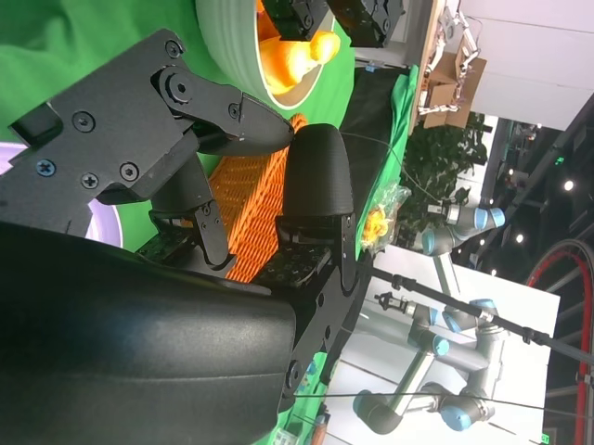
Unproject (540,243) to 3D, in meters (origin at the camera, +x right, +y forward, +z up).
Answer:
(3.351, 5.004, -0.306)

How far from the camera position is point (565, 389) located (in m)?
3.937

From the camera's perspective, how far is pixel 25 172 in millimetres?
84

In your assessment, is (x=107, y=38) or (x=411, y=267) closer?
(x=107, y=38)

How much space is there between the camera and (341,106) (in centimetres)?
87.5

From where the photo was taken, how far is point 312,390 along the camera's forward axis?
1.136 meters

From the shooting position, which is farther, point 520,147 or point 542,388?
point 520,147

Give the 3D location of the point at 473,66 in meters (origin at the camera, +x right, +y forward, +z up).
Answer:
(1.093, 2.265, 0.985)

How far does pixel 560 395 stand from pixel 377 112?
14.744ft

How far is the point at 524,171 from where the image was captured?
17.446ft

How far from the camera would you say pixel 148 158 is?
0.109m

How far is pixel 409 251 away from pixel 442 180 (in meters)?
2.654

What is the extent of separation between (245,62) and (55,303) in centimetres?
31.3

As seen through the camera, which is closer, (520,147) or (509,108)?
(509,108)

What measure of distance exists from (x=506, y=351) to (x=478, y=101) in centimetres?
179.5

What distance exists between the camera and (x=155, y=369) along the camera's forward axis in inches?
2.93

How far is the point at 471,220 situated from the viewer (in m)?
1.336

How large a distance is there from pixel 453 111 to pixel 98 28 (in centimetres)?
252.1

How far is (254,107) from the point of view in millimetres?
149

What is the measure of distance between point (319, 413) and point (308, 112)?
1362 millimetres

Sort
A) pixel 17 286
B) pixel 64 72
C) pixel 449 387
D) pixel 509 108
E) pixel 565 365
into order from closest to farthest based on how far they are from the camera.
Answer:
pixel 17 286 < pixel 64 72 < pixel 449 387 < pixel 509 108 < pixel 565 365

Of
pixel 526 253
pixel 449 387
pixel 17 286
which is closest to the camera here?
pixel 17 286

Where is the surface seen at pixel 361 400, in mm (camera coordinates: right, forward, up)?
(253, 1509, -756)
